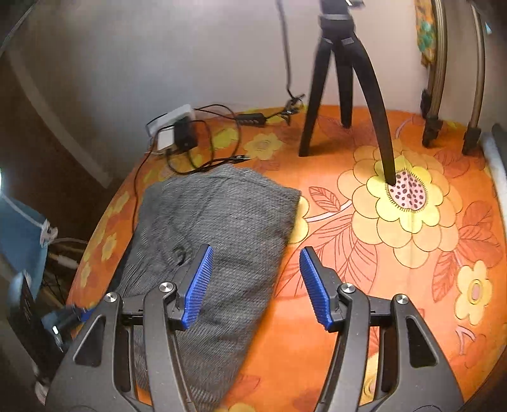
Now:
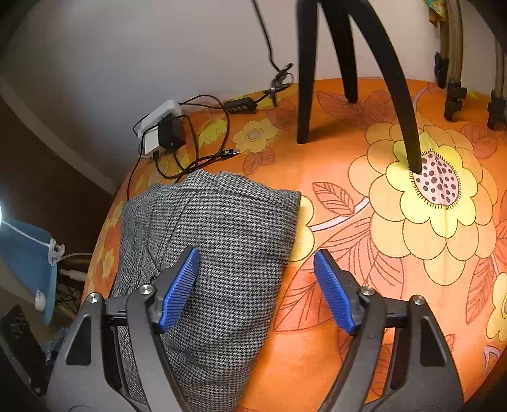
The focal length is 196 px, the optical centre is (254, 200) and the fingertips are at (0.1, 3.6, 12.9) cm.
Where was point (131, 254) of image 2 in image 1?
[150, 231]
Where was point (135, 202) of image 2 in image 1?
[160, 186]
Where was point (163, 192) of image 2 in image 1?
[194, 178]
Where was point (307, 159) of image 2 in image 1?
[305, 169]
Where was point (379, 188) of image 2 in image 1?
[360, 194]
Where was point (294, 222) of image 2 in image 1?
[295, 212]
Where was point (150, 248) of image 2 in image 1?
[175, 223]
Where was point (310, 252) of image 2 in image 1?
[305, 237]
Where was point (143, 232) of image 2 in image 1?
[168, 210]
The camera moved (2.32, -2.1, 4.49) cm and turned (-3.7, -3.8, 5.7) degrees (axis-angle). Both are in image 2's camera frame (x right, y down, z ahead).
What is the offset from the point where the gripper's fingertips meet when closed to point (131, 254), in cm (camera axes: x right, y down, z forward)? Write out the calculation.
In image 1: (150, 231)
Lens distortion: too large to triangulate
Depth by eye ~ 16.1 cm
Right of the camera ~ -12.1 cm
Down from the camera ~ 5.3 cm
From the fingertips = (right, down, depth) - fingertips = (-12.1, 5.3, 16.1) - (0.1, 3.6, 12.9) = (-12.2, 1.7, 3.2) cm
Between the fingers? no
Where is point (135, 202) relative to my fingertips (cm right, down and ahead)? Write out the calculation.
In image 1: (160, 186)
Lens distortion: too large to triangulate
Depth by eye ~ 16.9 cm
Right of the camera ~ -11.8 cm
Down from the camera ~ 0.2 cm
From the fingertips = (right, down, depth) - fingertips = (-11.8, 0.2, 16.9) - (0.1, 3.6, 12.9) = (-11.9, -3.4, 4.0) cm
Between the fingers? no
